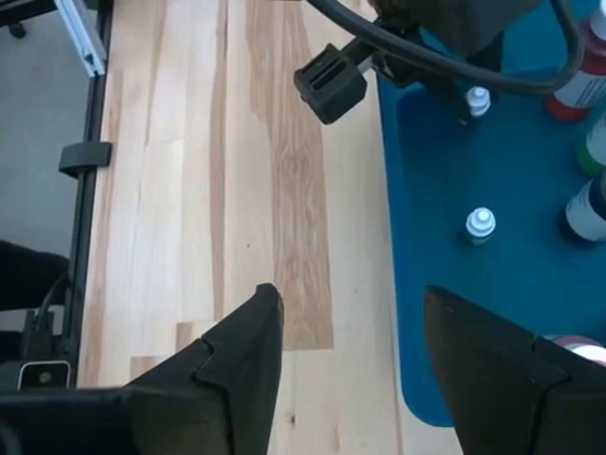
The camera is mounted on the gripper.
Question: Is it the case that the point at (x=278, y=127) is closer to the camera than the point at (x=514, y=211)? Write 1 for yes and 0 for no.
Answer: 0

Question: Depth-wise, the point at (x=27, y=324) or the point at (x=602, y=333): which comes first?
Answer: point at (x=602, y=333)

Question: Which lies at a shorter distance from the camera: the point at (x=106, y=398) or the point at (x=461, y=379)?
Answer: point at (x=106, y=398)

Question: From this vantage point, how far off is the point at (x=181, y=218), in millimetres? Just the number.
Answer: 370

